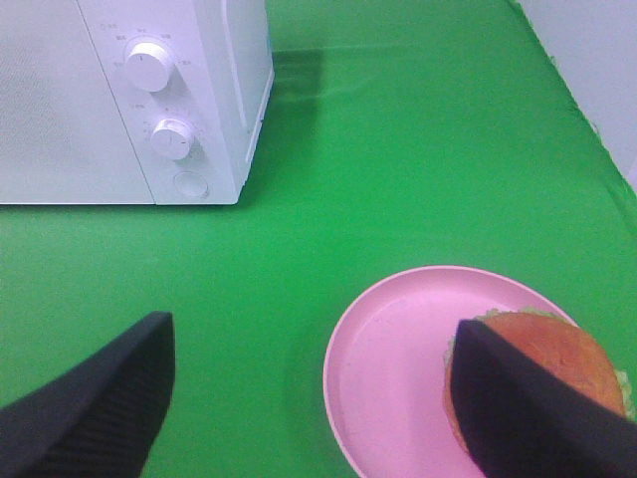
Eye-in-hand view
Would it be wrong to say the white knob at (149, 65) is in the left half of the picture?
no
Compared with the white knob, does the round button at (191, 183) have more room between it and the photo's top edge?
yes
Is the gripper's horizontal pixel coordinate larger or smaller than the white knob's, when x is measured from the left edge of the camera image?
larger
